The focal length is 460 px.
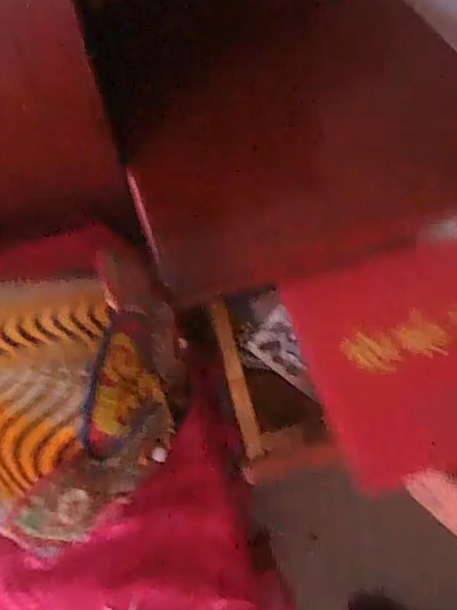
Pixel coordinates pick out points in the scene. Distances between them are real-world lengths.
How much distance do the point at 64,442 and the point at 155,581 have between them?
144 millimetres

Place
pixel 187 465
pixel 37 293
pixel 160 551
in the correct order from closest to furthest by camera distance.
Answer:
pixel 37 293 < pixel 160 551 < pixel 187 465

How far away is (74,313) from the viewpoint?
327 mm

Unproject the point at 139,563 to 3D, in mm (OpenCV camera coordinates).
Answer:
(-66, 174, 388)

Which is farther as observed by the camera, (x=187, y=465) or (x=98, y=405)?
(x=187, y=465)

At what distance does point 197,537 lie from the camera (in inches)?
16.61

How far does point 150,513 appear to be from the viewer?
412mm

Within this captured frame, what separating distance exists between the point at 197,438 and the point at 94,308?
19.9 centimetres

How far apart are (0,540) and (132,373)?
0.152 metres

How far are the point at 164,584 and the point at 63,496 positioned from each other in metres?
0.135

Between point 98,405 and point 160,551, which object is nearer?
point 98,405

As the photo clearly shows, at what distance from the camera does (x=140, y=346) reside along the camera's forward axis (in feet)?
1.085

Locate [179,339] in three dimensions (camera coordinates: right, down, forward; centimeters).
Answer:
(-3.7, 2.0, 36.0)

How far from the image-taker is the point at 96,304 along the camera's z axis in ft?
1.084

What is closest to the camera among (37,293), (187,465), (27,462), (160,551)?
(27,462)

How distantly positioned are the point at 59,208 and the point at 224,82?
0.818 ft

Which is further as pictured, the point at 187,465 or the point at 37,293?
the point at 187,465

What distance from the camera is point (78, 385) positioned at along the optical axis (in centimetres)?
30.5

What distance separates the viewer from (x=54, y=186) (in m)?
0.431

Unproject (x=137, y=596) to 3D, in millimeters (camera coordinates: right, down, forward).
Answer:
(-63, 187, 374)

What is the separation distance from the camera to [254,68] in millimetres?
514

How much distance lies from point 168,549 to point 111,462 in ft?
0.417

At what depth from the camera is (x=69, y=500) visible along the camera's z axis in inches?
11.52
